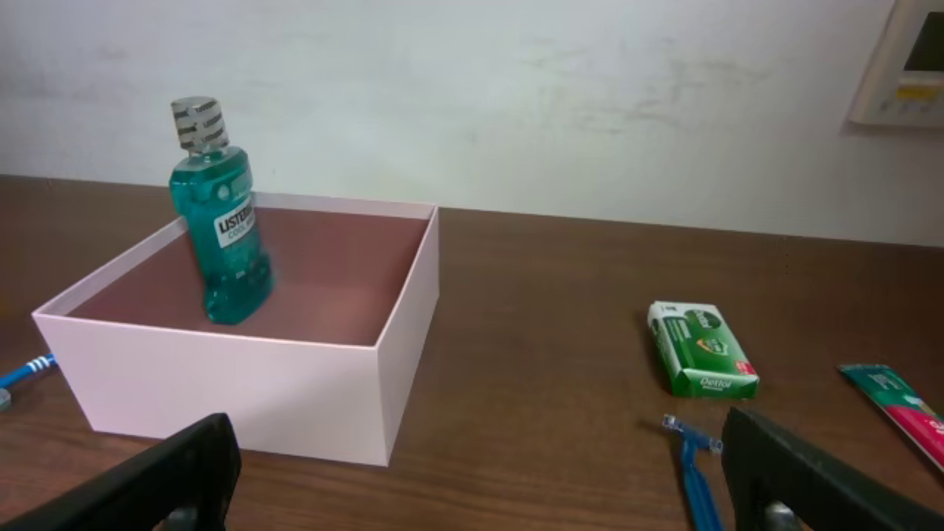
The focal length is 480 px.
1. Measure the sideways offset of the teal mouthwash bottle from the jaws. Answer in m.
0.184 m to the left.
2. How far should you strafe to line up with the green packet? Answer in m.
0.171 m to the right.
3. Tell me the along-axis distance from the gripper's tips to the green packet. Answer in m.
Around 0.221 m.
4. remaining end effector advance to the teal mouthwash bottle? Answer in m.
Around 0.260 m.
